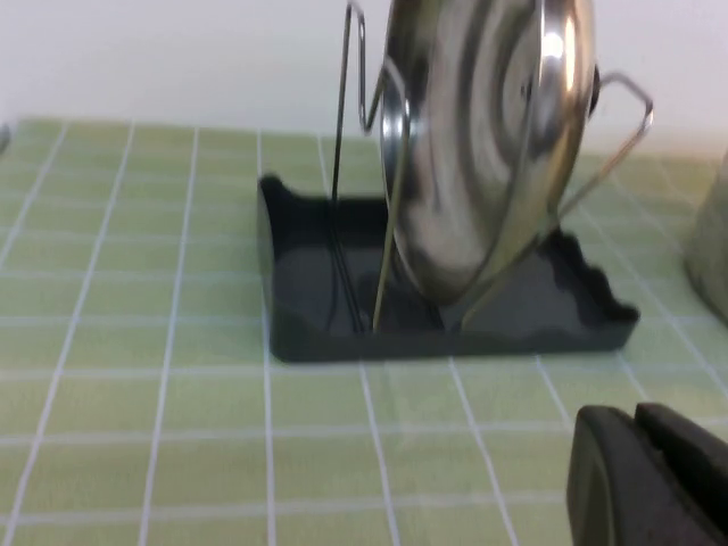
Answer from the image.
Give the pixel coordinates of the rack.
x=331, y=308
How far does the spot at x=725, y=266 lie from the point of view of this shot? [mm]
447
